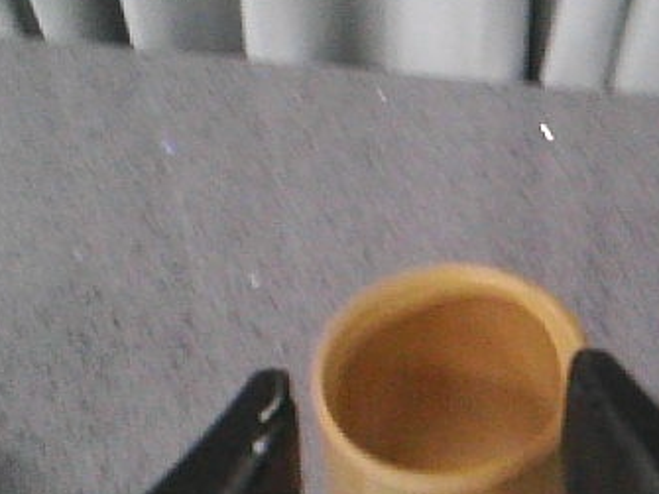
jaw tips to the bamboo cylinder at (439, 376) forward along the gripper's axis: 0.174 metres
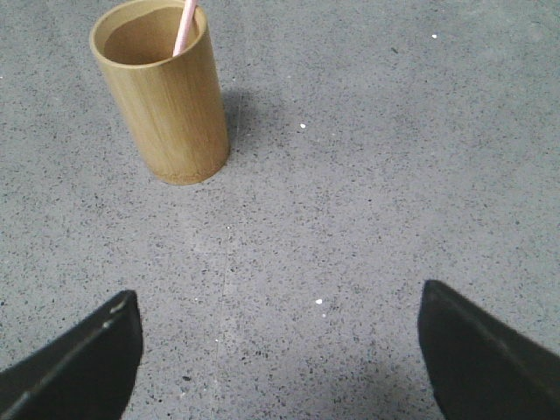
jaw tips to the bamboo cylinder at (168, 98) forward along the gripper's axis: 0.205 metres
